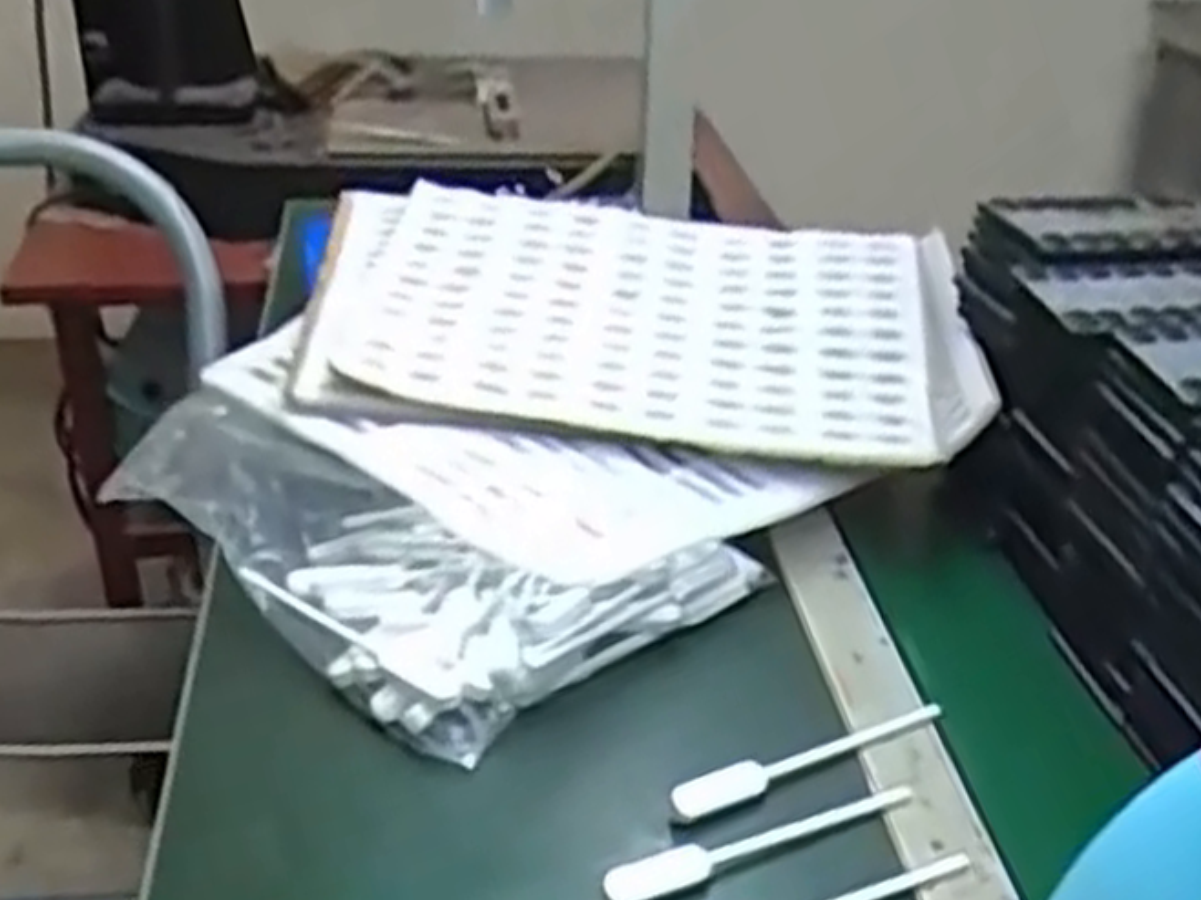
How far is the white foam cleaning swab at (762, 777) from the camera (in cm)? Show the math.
Opposite edges: (670, 811), (938, 708)
Actual span ≈ 12.6 cm
Apparent span = √((938 - 670)² + (811 - 708)²) = 287 px
Focal length ≈ 1450 px
Depth = focal length · actual span / apparent span = 1450 · 12.6 / 287 = 63.7 cm
